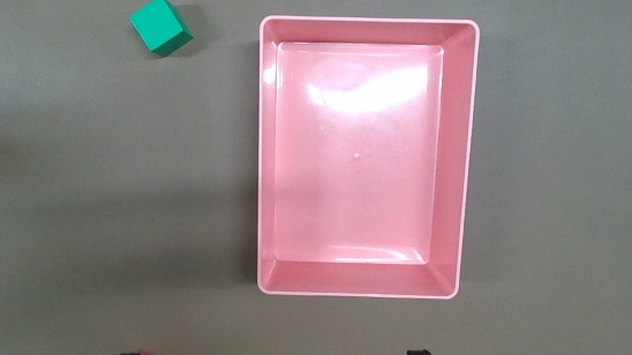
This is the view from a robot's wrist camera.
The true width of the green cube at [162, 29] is 5.3 centimeters.
